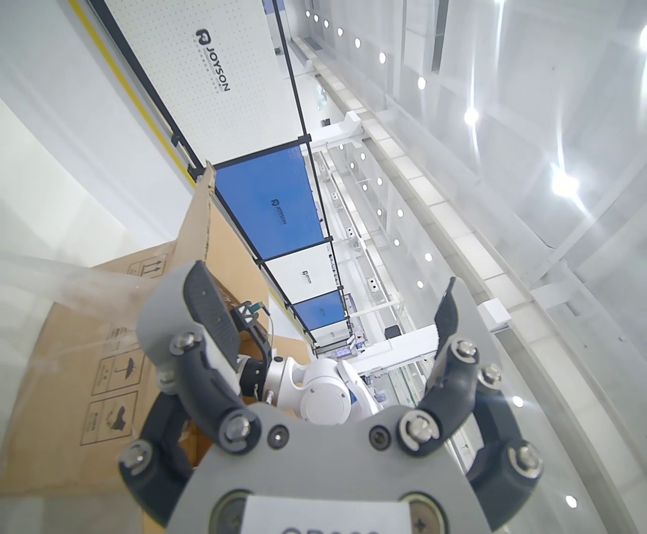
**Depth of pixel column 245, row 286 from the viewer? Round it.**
~0.5 m

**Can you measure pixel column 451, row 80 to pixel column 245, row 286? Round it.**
~8.8 m

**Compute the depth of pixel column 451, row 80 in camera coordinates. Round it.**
~6.5 m

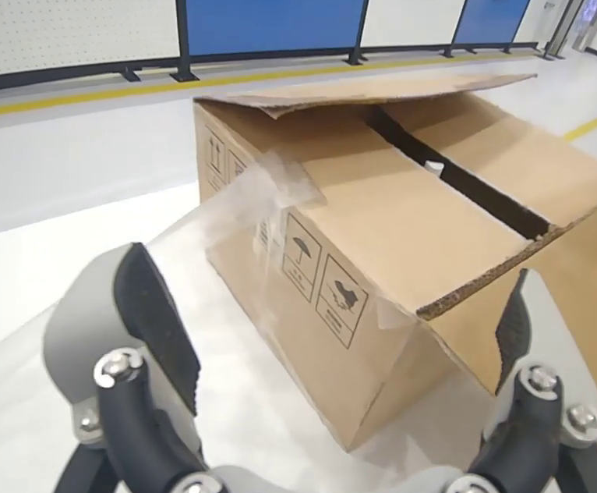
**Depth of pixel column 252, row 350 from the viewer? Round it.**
~0.3 m

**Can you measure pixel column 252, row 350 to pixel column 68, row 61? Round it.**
~2.3 m

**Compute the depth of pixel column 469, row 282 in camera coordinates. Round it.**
~0.2 m

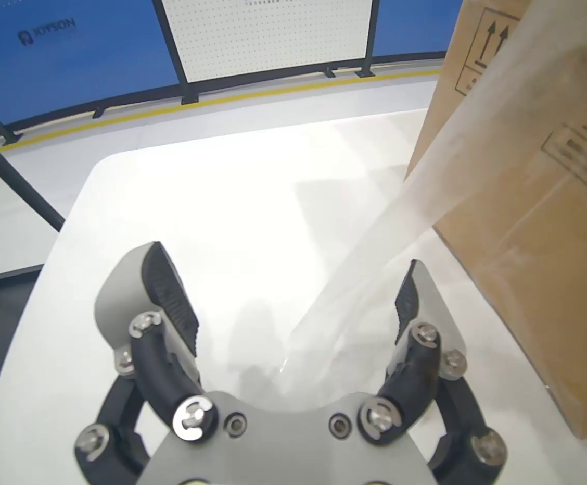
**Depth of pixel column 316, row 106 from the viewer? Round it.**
~1.8 m

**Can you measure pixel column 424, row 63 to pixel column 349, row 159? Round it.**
~2.8 m

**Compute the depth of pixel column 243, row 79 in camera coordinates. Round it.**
~2.0 m

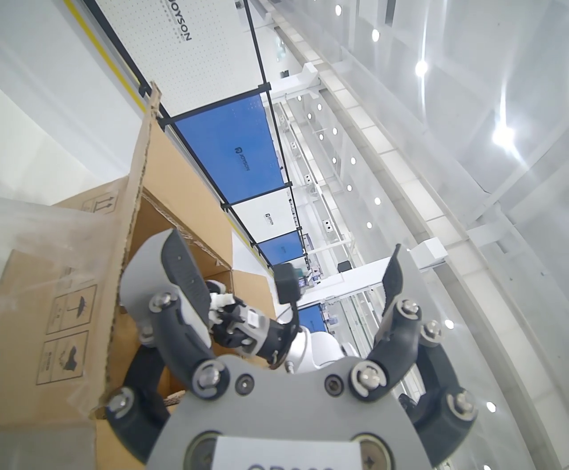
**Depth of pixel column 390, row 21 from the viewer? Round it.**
~6.2 m

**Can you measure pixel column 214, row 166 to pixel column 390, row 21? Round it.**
~7.9 m

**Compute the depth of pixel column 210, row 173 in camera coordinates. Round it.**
~2.9 m

